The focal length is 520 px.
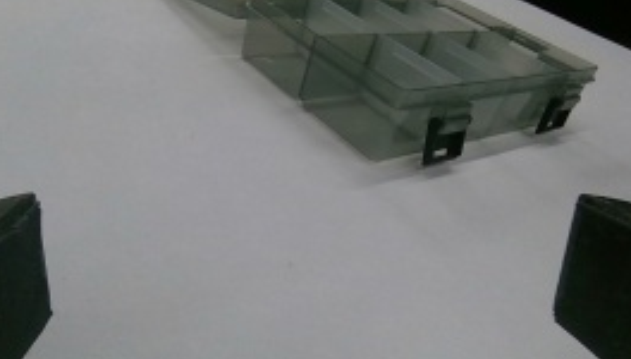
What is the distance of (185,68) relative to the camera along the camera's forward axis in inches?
11.95

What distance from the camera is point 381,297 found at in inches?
7.65

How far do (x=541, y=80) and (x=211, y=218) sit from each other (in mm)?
217

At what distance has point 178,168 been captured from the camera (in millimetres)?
223

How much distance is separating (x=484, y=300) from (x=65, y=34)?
26.8cm

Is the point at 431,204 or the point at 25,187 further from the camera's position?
the point at 431,204

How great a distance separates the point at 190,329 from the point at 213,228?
0.049 m

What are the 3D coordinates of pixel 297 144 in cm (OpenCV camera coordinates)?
(-1.0, -1.7, 26.7)

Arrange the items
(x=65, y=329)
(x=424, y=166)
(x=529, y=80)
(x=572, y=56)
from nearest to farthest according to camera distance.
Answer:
(x=65, y=329) < (x=424, y=166) < (x=529, y=80) < (x=572, y=56)

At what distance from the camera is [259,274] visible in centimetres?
18.5

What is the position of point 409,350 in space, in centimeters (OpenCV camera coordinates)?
(3.1, 5.8, 17.8)

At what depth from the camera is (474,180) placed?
11.28 inches

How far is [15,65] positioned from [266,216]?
160 mm

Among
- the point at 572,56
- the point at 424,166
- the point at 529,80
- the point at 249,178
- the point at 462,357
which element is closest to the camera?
the point at 462,357

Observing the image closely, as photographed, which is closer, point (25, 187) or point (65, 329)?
point (65, 329)

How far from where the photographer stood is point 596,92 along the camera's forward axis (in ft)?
1.534

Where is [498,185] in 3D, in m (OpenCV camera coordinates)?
(0.096, 0.004, 0.291)

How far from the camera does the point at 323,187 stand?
24.2 cm

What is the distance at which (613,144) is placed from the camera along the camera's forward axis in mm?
380

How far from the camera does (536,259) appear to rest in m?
0.244

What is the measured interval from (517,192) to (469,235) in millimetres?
61

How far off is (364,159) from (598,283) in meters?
0.185

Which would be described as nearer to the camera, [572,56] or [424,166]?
[424,166]
